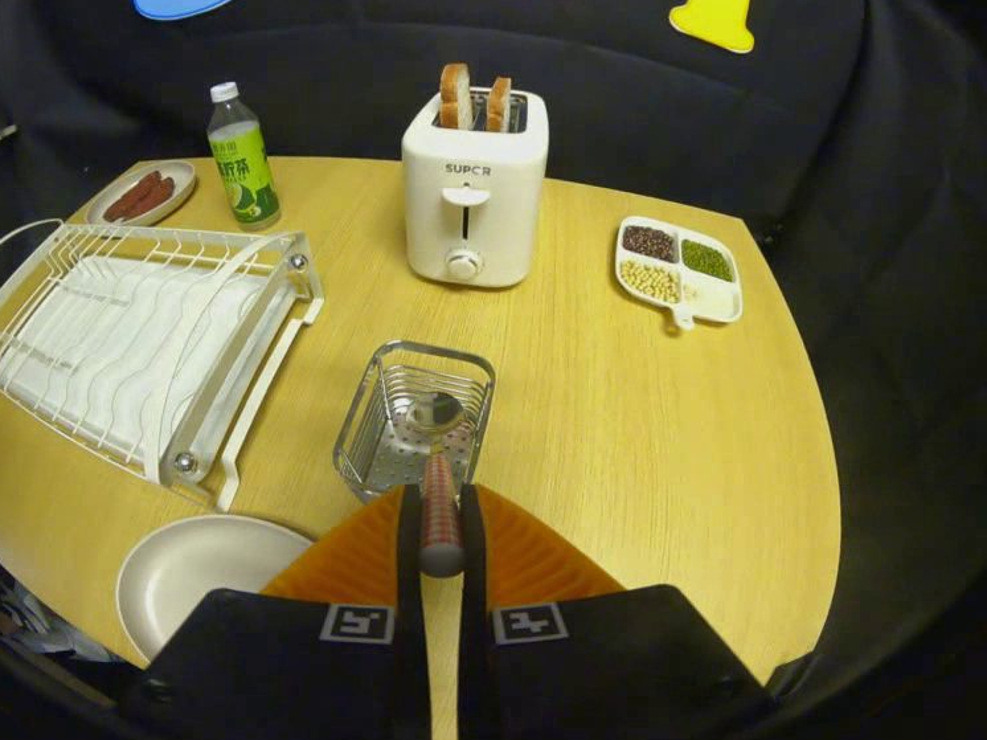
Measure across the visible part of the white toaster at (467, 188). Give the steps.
Actual size ≈ 11.4 cm
Edges: (405, 188), (540, 188)
Size in the image = 540 - 405 = 135 px
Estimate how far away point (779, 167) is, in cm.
59.5
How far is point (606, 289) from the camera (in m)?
0.43
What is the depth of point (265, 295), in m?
0.32
